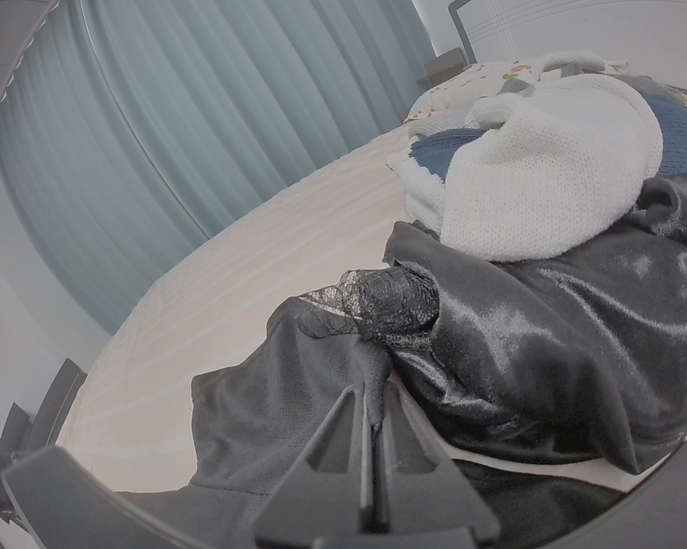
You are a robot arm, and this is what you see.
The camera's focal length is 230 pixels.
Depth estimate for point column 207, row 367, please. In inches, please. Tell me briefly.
I'd estimate 8.7 in.
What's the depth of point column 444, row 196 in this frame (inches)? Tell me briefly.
4.2 in, roughly.
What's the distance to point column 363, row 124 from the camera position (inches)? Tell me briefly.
Depth: 44.7 in.
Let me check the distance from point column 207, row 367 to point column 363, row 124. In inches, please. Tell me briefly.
Straight line: 52.6 in.
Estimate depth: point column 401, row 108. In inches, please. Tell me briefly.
44.2 in, roughly.
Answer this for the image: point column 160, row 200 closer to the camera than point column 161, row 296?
No
